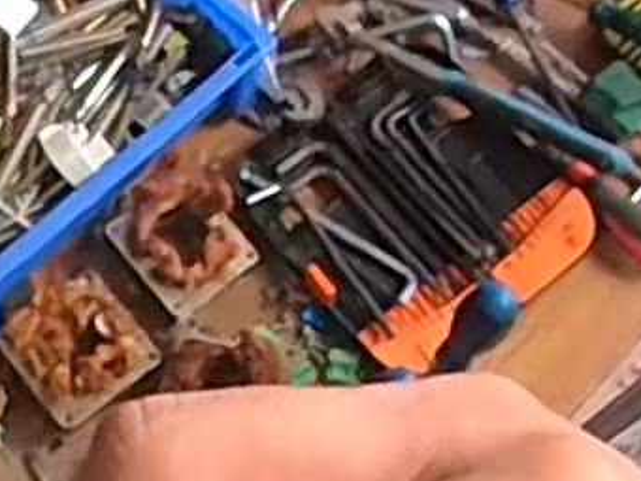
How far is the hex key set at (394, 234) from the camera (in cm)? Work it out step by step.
Endpoints: (335, 90), (529, 302)
Real size ≈ 21.1 cm
Size in pixels = sqrt((529 - 335)^2 + (302 - 90)^2) = 287 px
Focal length ≈ 1240 px
Distance = focal length * real size / size in pixels = 1240 * 21.1 / 287 = 91.2 cm
